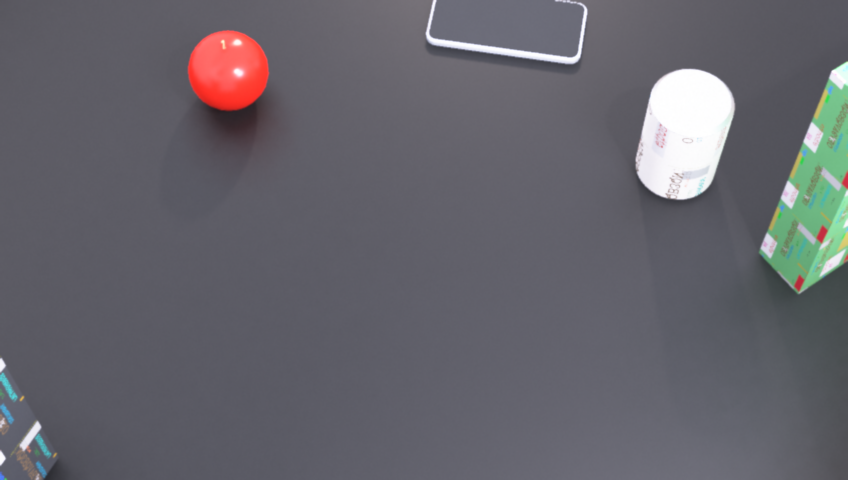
Estimate the camera's range to the phone at (510, 27). A rough figure will do. -> Roughly 5 ft.
Find the distance between the can at (684, 133) and the camera. A rough figure will do. -> Roughly 4 ft.
Does the spot at pixel (3, 412) appear closer to the camera than the spot at pixel (457, 119) in this picture? Return a boolean. -> True
Where along the depth axis is the spot at pixel (531, 252), counting from the camera? A rough figure will do. -> Roughly 4 ft.
